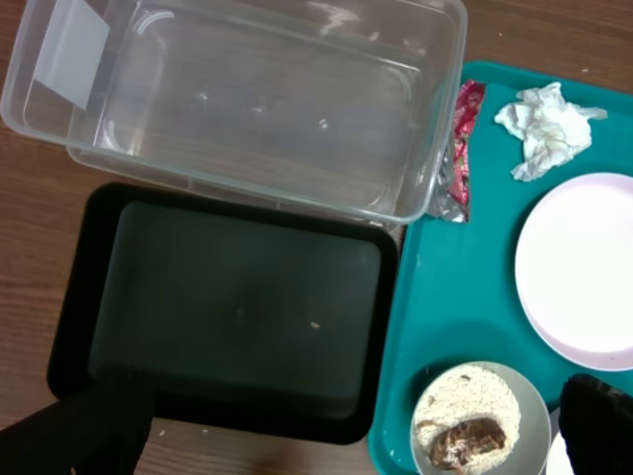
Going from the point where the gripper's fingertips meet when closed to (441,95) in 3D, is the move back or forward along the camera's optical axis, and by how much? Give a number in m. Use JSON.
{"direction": "forward", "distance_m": 0.236}

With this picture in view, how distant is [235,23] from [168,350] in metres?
0.318

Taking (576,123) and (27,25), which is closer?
(27,25)

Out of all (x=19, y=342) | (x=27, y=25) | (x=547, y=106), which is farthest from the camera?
(x=19, y=342)

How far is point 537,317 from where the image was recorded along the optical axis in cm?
39.1

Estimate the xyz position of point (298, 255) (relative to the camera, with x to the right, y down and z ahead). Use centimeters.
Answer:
(-1.6, 1.7, 40.7)

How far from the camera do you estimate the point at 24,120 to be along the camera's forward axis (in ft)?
1.122

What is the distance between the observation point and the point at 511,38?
0.424 metres

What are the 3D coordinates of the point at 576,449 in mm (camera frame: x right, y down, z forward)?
(54, 44, 84)

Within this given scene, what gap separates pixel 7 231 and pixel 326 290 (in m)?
0.297

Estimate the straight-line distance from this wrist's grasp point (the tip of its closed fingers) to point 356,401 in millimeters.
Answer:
322

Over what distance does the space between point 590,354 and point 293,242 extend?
30.4 cm

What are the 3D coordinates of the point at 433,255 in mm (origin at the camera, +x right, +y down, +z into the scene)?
(113, 17, 405)

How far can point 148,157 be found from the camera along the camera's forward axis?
0.420 m

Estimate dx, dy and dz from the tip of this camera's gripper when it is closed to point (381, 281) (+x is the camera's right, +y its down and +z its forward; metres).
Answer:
(0.054, 0.008, 0.306)

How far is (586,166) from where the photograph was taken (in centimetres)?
40.7

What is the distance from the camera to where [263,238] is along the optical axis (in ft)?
1.344

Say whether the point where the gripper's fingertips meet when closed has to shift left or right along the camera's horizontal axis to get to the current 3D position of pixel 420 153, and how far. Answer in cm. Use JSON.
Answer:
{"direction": "right", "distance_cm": 8.0}

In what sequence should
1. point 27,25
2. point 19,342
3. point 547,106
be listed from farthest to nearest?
point 19,342 > point 547,106 > point 27,25

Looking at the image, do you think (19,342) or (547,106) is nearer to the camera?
(547,106)

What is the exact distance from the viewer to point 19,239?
16.43 inches

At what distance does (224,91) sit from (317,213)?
0.490 ft

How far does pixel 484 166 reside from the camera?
41.0 cm

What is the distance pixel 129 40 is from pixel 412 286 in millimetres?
358

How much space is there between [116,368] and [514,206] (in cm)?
40.4

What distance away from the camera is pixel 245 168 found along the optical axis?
41.6cm

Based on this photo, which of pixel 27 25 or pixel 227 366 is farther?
pixel 227 366
